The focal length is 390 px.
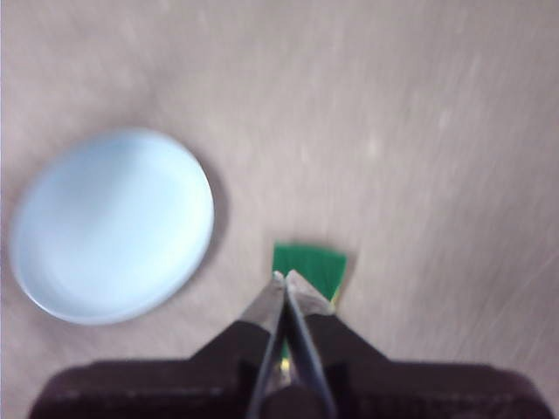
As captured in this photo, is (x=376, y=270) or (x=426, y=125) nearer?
(x=376, y=270)

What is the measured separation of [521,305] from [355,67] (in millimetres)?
319

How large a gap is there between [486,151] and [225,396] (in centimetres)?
43.9

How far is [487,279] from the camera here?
365mm

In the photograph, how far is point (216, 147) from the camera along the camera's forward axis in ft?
1.49

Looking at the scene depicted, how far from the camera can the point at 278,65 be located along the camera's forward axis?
50.0 centimetres

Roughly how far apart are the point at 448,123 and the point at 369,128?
0.287 ft

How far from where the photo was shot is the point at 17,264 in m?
0.37

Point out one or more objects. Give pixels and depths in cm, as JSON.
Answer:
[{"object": "plate", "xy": [114, 226], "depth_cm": 41.1}, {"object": "sponge", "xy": [309, 269], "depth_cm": 34.5}]

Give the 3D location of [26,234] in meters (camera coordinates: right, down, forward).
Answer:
(-0.257, 0.026, 0.391)

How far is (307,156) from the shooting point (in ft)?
1.44

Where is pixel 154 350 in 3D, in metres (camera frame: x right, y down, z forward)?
(-0.121, 0.130, 0.362)

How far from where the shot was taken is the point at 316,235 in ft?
1.30

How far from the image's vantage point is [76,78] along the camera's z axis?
515 mm

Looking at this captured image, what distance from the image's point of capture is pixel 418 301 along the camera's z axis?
361 millimetres

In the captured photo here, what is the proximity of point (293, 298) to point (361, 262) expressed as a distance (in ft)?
0.92

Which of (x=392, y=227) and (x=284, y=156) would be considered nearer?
(x=392, y=227)

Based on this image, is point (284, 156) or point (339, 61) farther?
point (339, 61)
